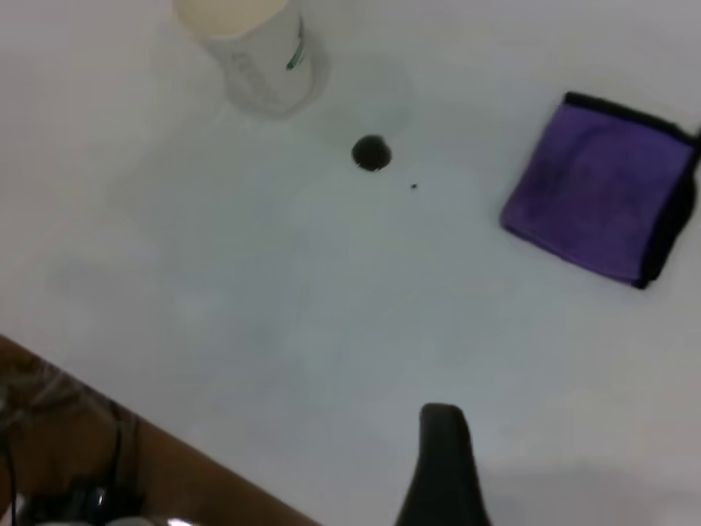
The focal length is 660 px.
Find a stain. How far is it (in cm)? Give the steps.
Pixel: (371, 153)
Edges: (355, 163), (387, 143)
Apparent size = sqrt((387 - 355)^2 + (163 - 143)^2) = 38 px
Real size ≈ 3.0 cm
Distance from the camera = focal length * real size / apparent size = 660 * 3.0 / 38 = 52.1 cm
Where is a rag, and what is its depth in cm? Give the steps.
Pixel: (602, 203)
Edges: (535, 148), (685, 223)
Apparent size = sqrt((685 - 535)^2 + (223 - 148)^2) = 168 px
Real size ≈ 11.3 cm
Distance from the camera = focal length * real size / apparent size = 660 * 11.3 / 168 = 44.4 cm
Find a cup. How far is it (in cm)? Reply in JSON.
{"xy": [246, 49], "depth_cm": 44.7}
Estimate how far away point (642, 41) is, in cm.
51.5
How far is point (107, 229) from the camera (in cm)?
53.5
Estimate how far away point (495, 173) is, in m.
0.498
